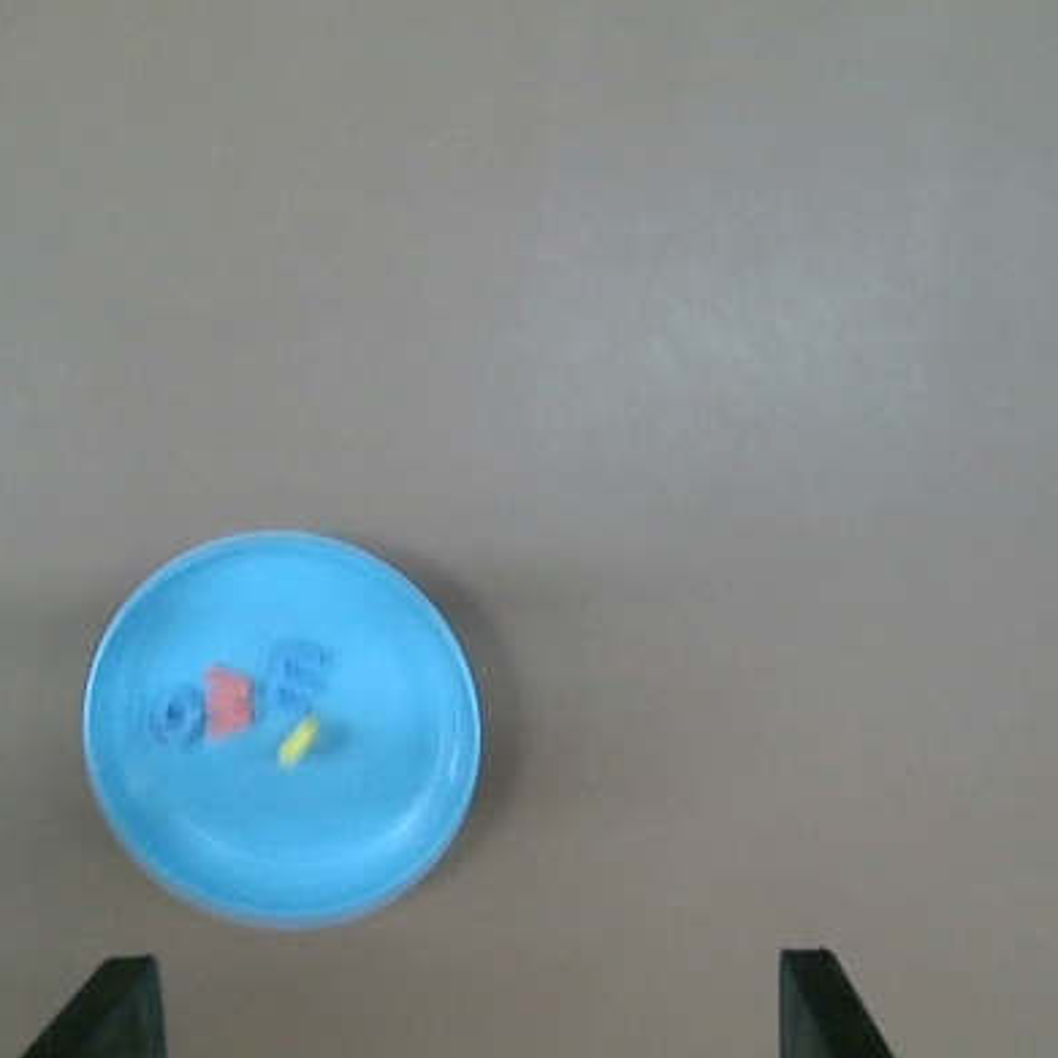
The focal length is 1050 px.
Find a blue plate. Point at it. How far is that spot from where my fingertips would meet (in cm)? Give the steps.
Where the fingertips would meet: at (474, 967), depth ≈ 16.4 cm
Blue plate: at (280, 695), depth ≈ 53.2 cm
Ahead = object depth − fingertip depth = 53.2 − 16.4 = 36.8 cm
Right of the fingertips ≈ -12.2 cm
Down from the fingertips ≈ -0.4 cm
Straight-line distance = √(ahead² + right² + down²) = √(36.8² + (-12.2)² + (-0.4)²) = 38.8 cm
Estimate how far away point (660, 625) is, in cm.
53.6
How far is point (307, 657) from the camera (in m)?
0.531
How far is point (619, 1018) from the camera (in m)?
0.564
